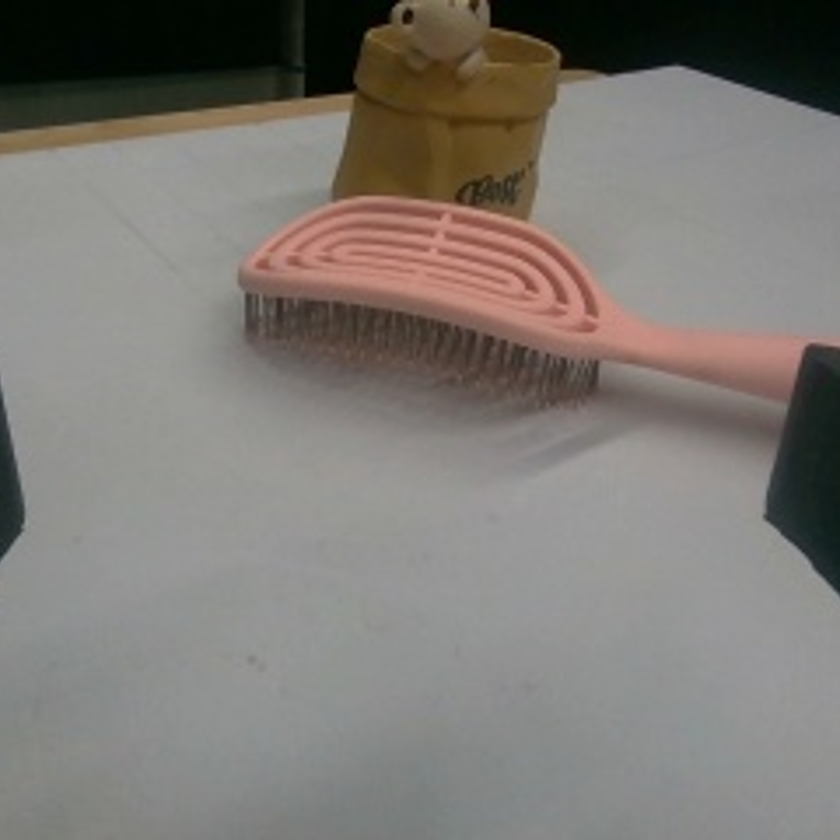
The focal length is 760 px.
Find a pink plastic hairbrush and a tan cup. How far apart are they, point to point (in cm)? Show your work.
Pink plastic hairbrush: at (435, 285), depth: about 23.0 cm
Tan cup: at (442, 131), depth: about 27.1 cm
Difference across the image: about 6.3 cm
Depth difference = 27.1 - 23.0 = 4.1 cm
Distance = sqrt(difference across the image^2 + depth difference^2) = sqrt(6.3^2 + 4.1^2) = 7.5 cm
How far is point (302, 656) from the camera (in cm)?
15.8
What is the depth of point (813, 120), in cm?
52.8
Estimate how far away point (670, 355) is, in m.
0.225
